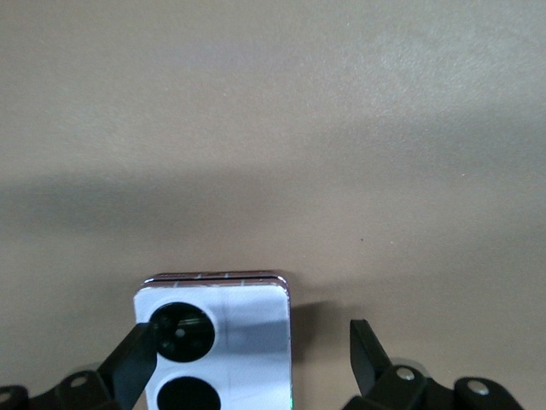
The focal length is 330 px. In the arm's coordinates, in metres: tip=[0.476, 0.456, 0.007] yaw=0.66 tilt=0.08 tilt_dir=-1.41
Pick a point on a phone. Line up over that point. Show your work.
Phone: at (223, 324)
Spot straight below the gripper: (253, 326)
Offset right in the picture ≈ -0.014 m
Offset up in the picture ≈ 0.005 m
Picture right, in the arm's axes = (cos(yaw), sin(yaw)) = (cos(0.66), sin(0.66)) = (0.790, 0.613)
Picture up, in the arm's axes = (-sin(yaw), cos(yaw)) = (-0.613, 0.790)
Move = offset right · picture right + offset up · picture up = -0.014 · (0.790, 0.613) + 0.005 · (-0.613, 0.790) = (-0.014, -0.005) m
Goal = tip + move = (0.476, 0.456) + (-0.014, -0.005) = (0.462, 0.451) m
Length of the move = √((-0.014)² + (-0.005)²) = 0.015 m
Already lined up (within 0.02 m)? 0.015 < 0.02, so yes
